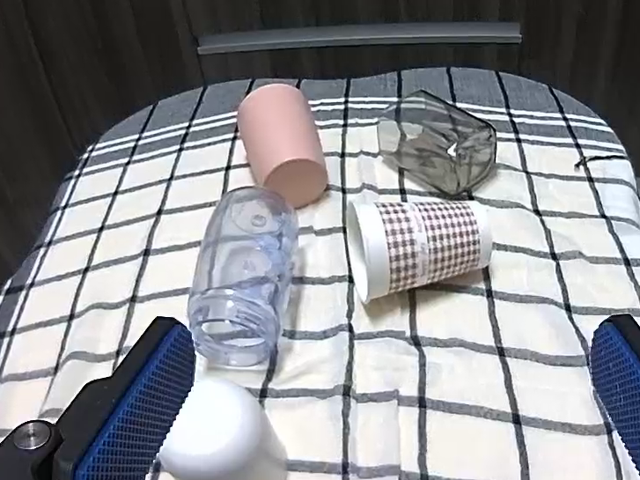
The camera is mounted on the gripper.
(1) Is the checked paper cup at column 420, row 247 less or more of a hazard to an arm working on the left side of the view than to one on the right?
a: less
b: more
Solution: a
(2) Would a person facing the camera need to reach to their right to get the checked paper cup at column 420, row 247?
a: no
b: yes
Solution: a
